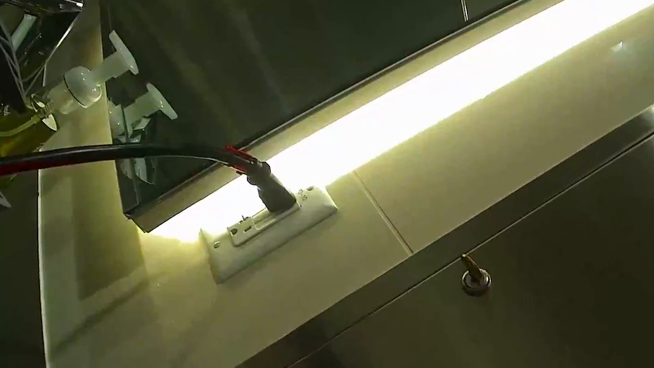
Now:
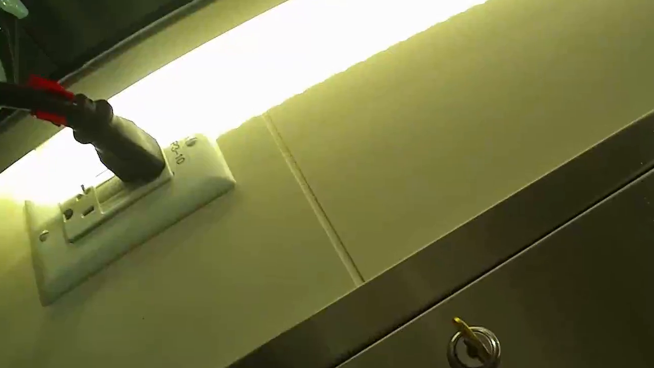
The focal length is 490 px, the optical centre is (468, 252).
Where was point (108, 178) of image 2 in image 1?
[261, 209]
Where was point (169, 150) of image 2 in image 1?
[297, 193]
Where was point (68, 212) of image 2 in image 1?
[233, 230]
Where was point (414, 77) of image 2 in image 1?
[441, 145]
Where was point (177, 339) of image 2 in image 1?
[306, 293]
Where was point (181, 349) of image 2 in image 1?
[309, 298]
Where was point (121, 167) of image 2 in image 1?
[270, 201]
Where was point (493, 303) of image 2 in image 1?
[487, 259]
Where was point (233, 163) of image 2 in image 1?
[336, 198]
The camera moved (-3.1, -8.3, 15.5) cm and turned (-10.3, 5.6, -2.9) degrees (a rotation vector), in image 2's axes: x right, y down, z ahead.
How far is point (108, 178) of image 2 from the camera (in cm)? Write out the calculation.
Match in image 1: (261, 209)
Lens distortion: too large to triangulate
Depth by eye ≈ 24.5 cm
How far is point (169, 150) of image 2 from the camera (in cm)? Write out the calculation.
Match in image 1: (297, 193)
Lens distortion: too large to triangulate
Depth by eye ≈ 25.1 cm
